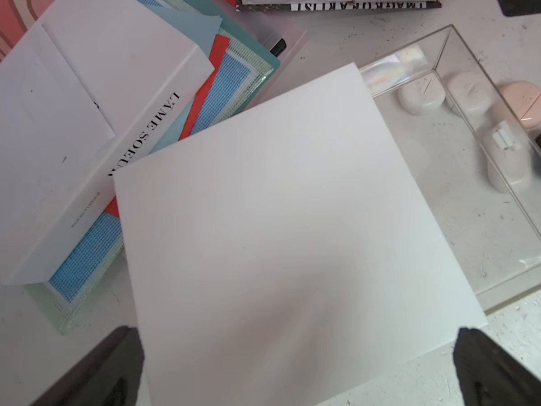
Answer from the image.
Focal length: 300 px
> For the spot at x=295, y=310 and the spot at x=99, y=391, which is farther from the camera?
That's the spot at x=295, y=310.
> What depth would a depth sensor at the camera report for the spot at x=266, y=249 (m)?
I'd estimate 0.169 m.
> Estimate the camera's range to the spot at x=263, y=399. Answer in m.
0.154 m.
> Checking: how far is the spot at x=315, y=174 from my camera right now (m)?
It's 0.172 m away.
> Depth reading at the spot at x=242, y=319 (m)?
Close to 0.165 m.
> camera to the spot at x=476, y=397 distance pls
Answer in m.
It's 0.086 m away.
